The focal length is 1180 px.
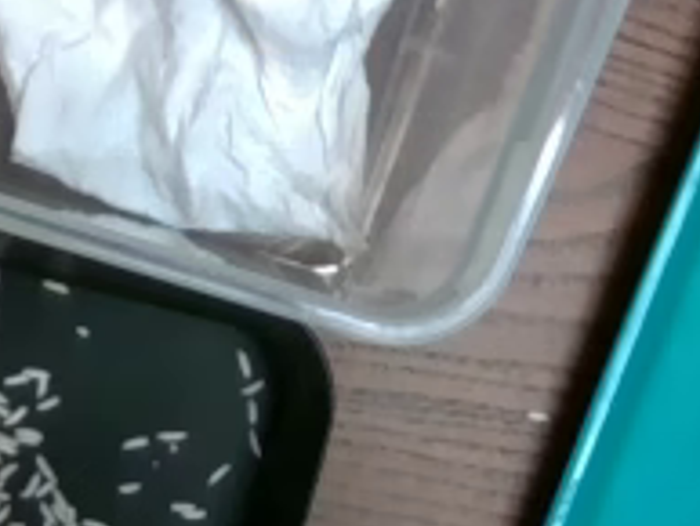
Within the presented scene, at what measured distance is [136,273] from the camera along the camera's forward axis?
0.959 feet

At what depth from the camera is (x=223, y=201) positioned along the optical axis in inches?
11.04

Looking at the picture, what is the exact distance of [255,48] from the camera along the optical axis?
0.910 feet

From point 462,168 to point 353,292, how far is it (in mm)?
41

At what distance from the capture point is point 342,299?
299 mm

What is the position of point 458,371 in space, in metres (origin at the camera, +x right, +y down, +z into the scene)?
(0.027, 0.028, 0.307)

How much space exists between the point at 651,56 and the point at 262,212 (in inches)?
4.25

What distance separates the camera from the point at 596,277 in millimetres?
312

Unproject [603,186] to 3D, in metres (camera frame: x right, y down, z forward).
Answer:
(0.063, -0.018, 0.313)

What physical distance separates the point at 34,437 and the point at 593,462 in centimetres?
14.1

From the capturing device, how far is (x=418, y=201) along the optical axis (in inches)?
11.97

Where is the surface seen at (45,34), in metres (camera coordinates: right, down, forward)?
(-0.071, -0.052, 0.274)

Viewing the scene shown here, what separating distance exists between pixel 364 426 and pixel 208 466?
0.136ft

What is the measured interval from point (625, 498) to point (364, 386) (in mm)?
74

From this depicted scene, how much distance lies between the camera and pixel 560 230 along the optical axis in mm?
311

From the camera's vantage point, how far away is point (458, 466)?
1.007ft

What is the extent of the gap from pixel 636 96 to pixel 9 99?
0.16 meters

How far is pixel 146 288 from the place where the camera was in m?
0.29
